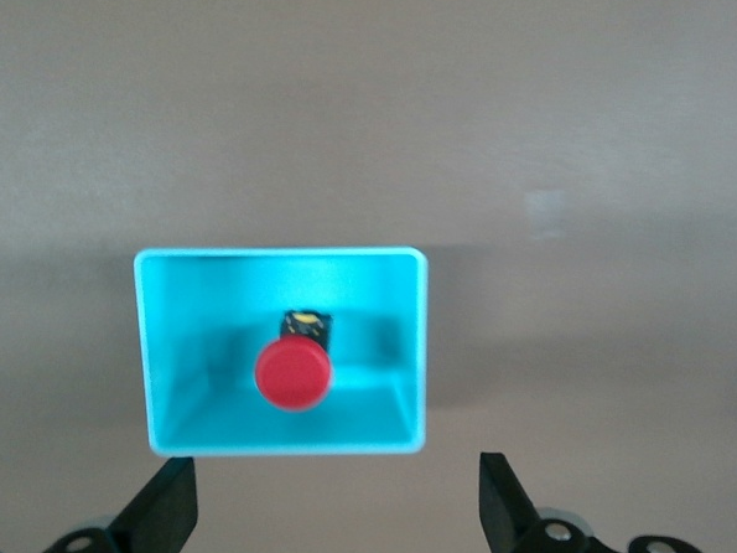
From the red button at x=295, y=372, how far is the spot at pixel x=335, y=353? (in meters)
0.081
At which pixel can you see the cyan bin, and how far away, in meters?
x=152, y=353, 0.242 m
